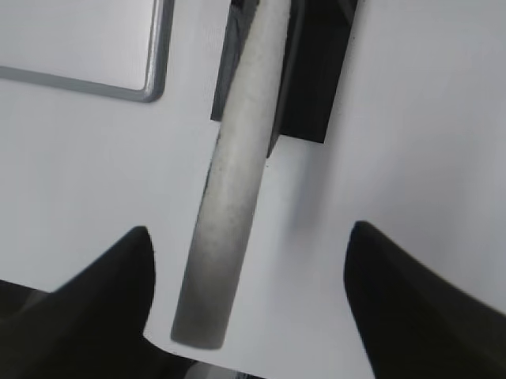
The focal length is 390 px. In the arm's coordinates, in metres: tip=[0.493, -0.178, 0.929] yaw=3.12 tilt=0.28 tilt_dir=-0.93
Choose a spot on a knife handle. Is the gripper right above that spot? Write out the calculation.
Knife handle: pixel (234, 182)
Going straight down, the gripper lands at: (254, 246)
Error right in the picture ~ -0.005 m
Error up in the picture ~ 0.022 m
Picture right, in the arm's axes = (cos(yaw), sin(yaw)) = (cos(3.12), sin(3.12)) = (-1.000, 0.022)
Picture up, in the arm's axes = (-sin(yaw), cos(yaw)) = (-0.022, -1.000)
Move = error right * picture right + error up * picture up = -0.005 * (-1.000, 0.022) + 0.022 * (-0.022, -1.000) = (0.005, -0.022) m
Goal = tip + move = (0.493, -0.178) + (0.005, -0.022) = (0.498, -0.200) m
Length of the move = sqrt(0.005**2 + (-0.022)**2) = 0.023 m
Lined up (within 0.02 m)? 0.023 >= 0.02, so no
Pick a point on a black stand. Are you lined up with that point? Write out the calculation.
Black stand: pixel (316, 71)
Going straight down, the gripper lands at: (254, 246)
Error right in the picture ~ 0.021 m
Error up in the picture ~ 0.062 m
Picture right, in the arm's axes = (cos(yaw), sin(yaw)) = (cos(3.12), sin(3.12)) = (-1.000, 0.022)
Picture up, in the arm's axes = (-sin(yaw), cos(yaw)) = (-0.022, -1.000)
Move = error right * picture right + error up * picture up = 0.021 * (-1.000, 0.022) + 0.062 * (-0.022, -1.000) = (-0.022, -0.062) m
Goal = tip + move = (0.493, -0.178) + (-0.022, -0.062) = (0.471, -0.240) m
Length of the move = sqrt((-0.022)**2 + (-0.062)**2) = 0.066 m
Lined up (within 0.02 m)? 0.066 >= 0.02, so no
